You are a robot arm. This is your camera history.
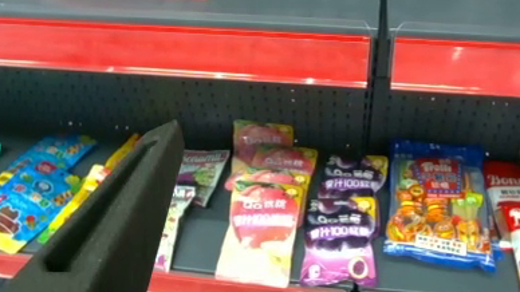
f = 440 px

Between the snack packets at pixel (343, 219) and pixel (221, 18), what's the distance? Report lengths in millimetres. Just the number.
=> 409
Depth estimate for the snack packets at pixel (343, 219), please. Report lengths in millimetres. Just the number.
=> 675
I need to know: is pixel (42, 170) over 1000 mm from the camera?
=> no
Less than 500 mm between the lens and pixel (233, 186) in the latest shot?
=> no
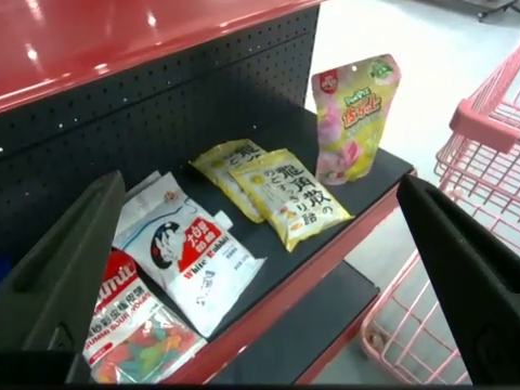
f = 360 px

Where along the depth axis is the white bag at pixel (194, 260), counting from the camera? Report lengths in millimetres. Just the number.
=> 480
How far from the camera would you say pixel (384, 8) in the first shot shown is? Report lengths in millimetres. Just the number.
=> 379
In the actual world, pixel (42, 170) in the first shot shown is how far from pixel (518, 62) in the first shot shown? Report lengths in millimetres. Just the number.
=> 752
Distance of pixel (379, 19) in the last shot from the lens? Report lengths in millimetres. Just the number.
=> 2759
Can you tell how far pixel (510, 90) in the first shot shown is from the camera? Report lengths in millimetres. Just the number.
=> 318
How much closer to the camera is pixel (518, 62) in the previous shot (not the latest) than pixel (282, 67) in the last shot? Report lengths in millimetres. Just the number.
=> 410
